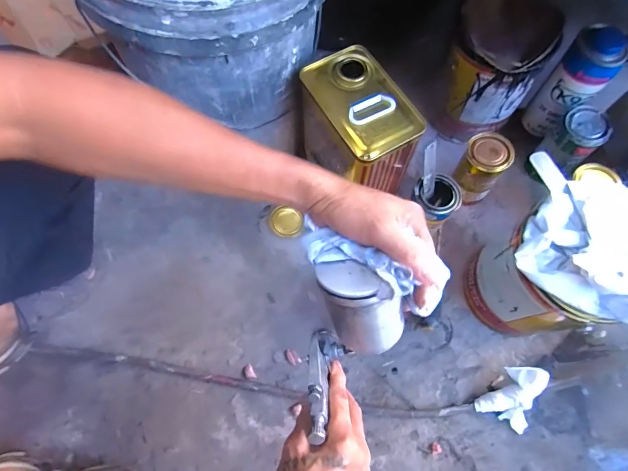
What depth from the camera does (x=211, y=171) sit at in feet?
1.031

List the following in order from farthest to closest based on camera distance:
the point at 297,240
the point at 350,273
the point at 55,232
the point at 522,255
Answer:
the point at 297,240 > the point at 55,232 > the point at 522,255 > the point at 350,273

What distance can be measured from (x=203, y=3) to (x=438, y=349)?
0.570 meters

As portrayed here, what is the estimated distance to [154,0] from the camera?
0.367 metres

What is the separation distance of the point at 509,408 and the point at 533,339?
129 millimetres

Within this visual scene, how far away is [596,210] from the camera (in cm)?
43.2

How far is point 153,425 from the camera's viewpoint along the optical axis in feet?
2.000

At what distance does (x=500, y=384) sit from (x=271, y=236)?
17.60 inches

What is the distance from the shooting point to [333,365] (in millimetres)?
414

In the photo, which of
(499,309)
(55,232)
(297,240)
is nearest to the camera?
(55,232)

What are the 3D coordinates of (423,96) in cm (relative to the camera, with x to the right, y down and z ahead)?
(22.8, -28.8, 77.8)

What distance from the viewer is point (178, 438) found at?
60.3cm

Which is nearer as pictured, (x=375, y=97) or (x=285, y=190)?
(x=285, y=190)

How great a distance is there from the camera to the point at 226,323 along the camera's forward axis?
63.8 centimetres

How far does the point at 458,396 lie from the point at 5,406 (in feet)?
2.436

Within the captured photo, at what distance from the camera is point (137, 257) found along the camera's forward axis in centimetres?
67.5

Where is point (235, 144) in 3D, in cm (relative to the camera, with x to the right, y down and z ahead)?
(-6.6, -7.7, 32.1)

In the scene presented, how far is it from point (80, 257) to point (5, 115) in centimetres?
36.8

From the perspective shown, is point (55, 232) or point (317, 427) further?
point (55, 232)

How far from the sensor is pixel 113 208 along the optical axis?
706mm

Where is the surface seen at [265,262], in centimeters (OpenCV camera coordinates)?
(-8.6, 4.9, 66.8)

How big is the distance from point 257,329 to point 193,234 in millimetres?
210

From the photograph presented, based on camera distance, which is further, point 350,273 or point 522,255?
point 522,255
